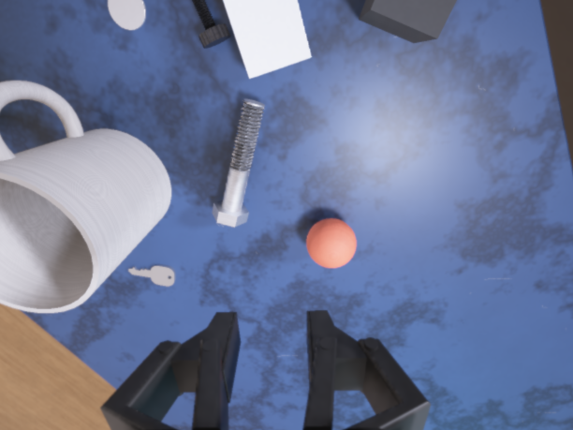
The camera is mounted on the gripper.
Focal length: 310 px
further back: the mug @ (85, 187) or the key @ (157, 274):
key
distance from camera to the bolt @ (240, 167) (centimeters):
22
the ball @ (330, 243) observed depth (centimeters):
23
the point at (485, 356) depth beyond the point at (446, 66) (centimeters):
12
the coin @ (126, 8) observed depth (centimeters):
20
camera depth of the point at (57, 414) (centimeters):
153
